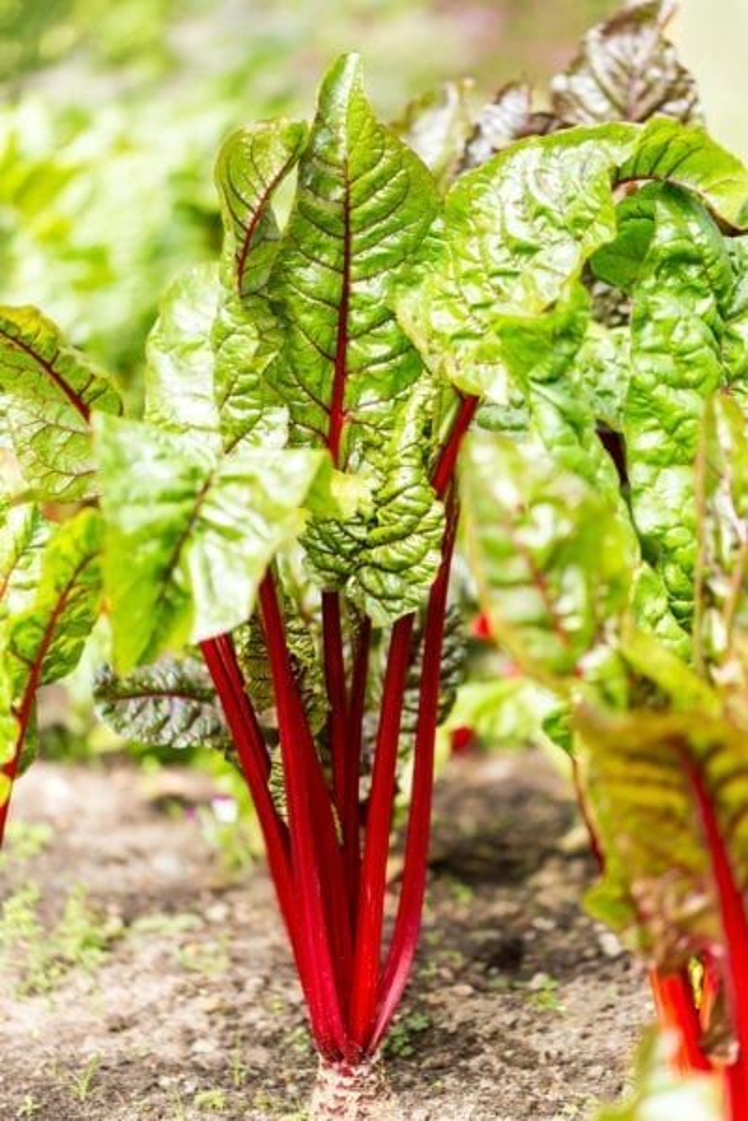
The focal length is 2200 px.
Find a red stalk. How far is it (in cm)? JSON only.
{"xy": [386, 778], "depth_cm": 116.0}
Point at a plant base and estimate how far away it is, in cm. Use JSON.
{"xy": [354, 1093], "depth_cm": 115.1}
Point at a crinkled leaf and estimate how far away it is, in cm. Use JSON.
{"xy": [674, 380], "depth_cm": 110.9}
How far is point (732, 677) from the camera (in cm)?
99.6
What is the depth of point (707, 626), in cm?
102.0
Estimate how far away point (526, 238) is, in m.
1.11
